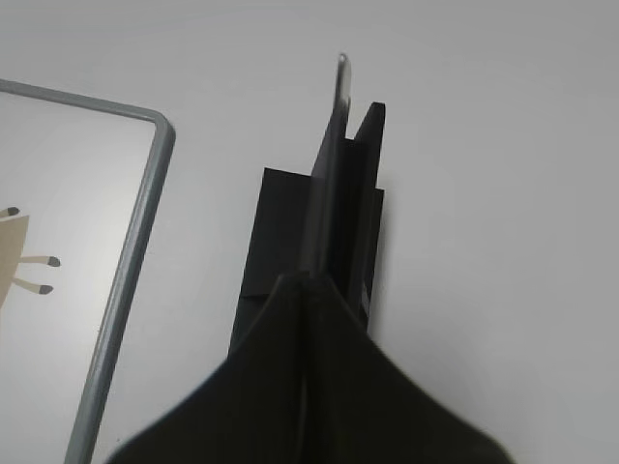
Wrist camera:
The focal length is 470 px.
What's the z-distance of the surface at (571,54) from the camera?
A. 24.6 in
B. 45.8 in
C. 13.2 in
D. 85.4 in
C.
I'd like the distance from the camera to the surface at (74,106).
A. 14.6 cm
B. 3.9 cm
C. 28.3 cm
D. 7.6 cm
C.
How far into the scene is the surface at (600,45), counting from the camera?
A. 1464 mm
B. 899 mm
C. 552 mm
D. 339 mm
D.
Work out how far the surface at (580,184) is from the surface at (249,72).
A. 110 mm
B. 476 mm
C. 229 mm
C.
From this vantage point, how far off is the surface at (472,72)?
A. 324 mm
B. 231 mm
A.
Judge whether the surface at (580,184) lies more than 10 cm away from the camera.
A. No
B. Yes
B.
